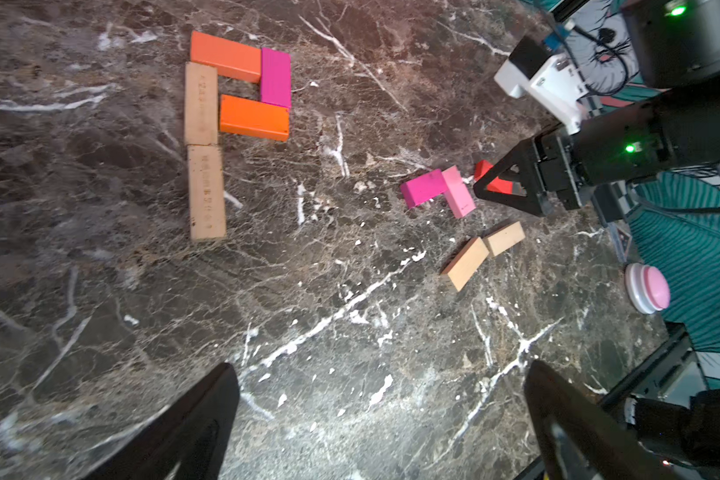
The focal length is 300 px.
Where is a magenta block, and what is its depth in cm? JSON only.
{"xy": [277, 77], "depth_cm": 30.0}
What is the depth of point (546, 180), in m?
0.265
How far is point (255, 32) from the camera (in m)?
0.318
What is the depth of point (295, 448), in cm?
24.0
